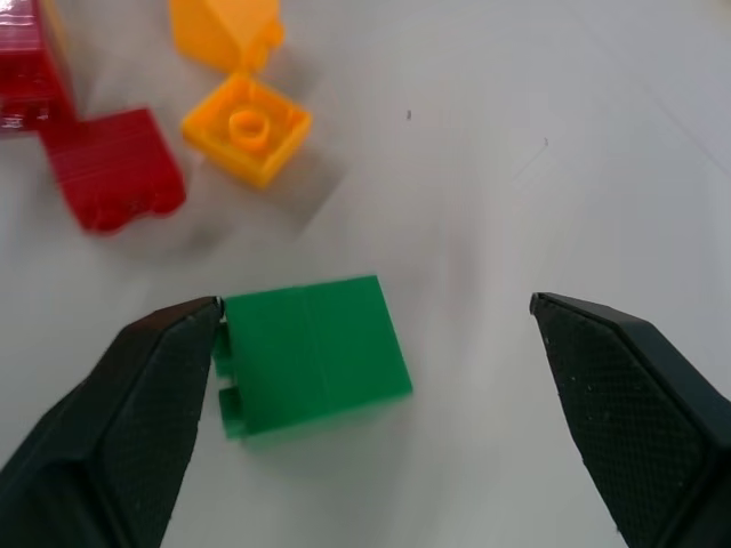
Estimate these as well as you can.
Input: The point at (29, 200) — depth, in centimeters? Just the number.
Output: 13.4
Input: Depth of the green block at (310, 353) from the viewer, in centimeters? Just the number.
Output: 10.7
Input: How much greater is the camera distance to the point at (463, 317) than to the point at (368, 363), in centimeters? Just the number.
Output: 3.9
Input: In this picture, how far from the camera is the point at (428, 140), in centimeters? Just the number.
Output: 18.2
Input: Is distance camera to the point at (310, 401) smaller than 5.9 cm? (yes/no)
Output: no
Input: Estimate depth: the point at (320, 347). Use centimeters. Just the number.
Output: 10.9
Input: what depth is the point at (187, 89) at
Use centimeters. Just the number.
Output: 16.4
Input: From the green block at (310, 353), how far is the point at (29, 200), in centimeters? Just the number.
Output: 10.1
